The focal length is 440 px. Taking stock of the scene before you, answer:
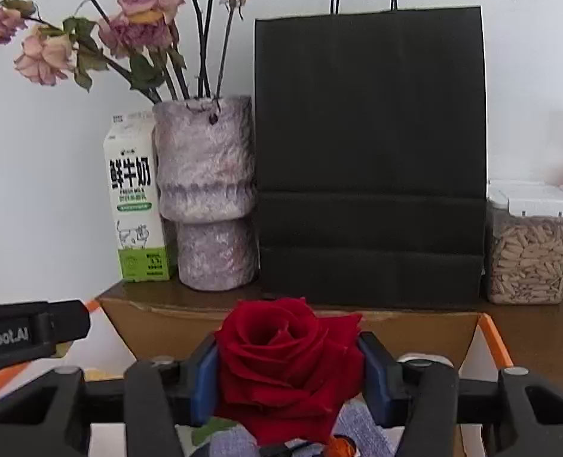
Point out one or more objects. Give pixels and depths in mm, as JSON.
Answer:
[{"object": "rose", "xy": [289, 367], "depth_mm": 116}]

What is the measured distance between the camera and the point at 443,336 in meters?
0.313

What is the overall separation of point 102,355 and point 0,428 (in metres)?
0.320

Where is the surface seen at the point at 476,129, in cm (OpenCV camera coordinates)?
(19.3, -10.0, 40.6)

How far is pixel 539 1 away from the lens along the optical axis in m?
0.440

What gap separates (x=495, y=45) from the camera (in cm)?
47.6

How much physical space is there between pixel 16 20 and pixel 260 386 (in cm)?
58.1

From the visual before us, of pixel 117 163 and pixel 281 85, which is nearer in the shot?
pixel 281 85

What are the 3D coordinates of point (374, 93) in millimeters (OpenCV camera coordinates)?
(97, -142, 446)

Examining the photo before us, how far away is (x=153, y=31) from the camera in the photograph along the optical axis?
41.0 centimetres

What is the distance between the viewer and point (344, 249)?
0.493 metres

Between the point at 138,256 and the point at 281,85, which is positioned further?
the point at 138,256

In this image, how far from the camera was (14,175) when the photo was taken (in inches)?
30.35

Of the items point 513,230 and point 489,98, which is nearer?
point 513,230

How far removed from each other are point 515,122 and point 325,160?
0.256 meters

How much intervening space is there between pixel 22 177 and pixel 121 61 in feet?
1.314

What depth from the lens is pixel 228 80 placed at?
1.943 ft

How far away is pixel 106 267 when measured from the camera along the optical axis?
2.470 feet
